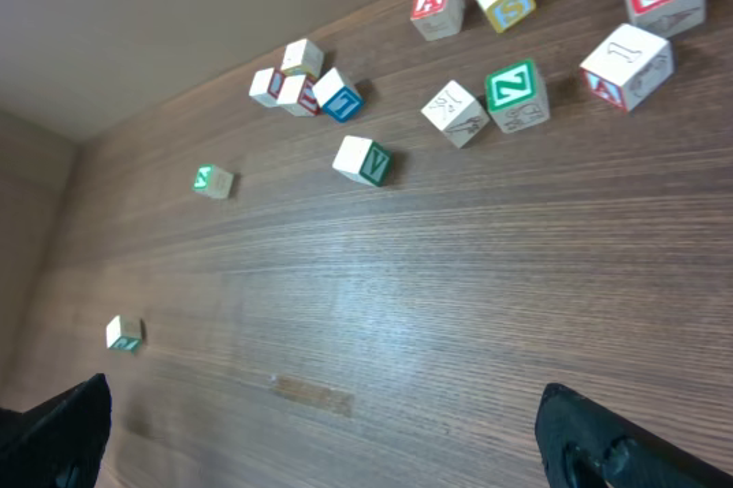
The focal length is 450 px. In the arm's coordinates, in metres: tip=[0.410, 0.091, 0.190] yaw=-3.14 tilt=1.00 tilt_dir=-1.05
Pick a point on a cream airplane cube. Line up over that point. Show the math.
Cream airplane cube: at (658, 19)
Where the gripper would land: (549, 416)
Error right in the image ≈ 0.097 m
Error up in the image ≈ 0.204 m
Image right, in the arm's axes = (cos(yaw), sin(yaw)) = (cos(-3.14), sin(-3.14)) = (-1.000, -0.002)
Image up, in the arm's axes = (-sin(yaw), cos(yaw)) = (0.002, -1.000)
Move = error right · image right + error up · image up = 0.097 · (-1.000, -0.002) + 0.204 · (0.002, -1.000) = (-0.097, -0.204) m
New position = tip + move = (0.410, 0.091) + (-0.097, -0.204) = (0.313, -0.113) m
Length of the move = √((-0.097)² + (-0.204)²) = 0.226 m
Already lined up (within 0.02 m)? 0.226 ≥ 0.02, so no
